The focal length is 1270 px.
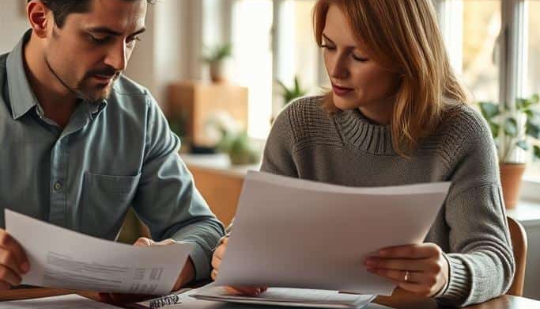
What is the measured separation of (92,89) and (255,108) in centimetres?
371

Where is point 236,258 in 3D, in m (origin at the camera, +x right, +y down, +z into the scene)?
(-0.05, 0.15, 1.85)

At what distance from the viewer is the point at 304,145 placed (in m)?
2.53

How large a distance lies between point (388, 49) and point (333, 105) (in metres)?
0.19

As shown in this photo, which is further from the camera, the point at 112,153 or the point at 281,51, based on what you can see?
the point at 281,51

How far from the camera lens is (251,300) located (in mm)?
1988

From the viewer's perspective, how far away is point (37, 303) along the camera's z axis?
194 centimetres

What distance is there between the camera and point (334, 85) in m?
2.46

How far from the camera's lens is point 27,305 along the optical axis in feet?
6.30

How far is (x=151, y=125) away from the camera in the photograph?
248cm

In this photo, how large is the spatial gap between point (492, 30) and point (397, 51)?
7.54 ft

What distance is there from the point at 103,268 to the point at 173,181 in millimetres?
687

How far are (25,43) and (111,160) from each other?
0.27 meters

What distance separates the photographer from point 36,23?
2.28 metres

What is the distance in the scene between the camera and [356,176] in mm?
2482

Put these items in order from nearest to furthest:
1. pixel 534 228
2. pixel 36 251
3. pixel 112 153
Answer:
pixel 36 251 → pixel 112 153 → pixel 534 228

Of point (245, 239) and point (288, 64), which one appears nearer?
point (245, 239)

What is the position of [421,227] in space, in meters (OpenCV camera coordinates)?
(0.22, 0.11, 1.91)

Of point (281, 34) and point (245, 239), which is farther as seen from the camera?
point (281, 34)

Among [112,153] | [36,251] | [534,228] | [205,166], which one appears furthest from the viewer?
[205,166]

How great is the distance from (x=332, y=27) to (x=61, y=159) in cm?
58

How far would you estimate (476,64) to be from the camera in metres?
4.72

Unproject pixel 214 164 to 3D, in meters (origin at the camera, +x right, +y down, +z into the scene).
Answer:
(-0.24, 0.04, 5.44)
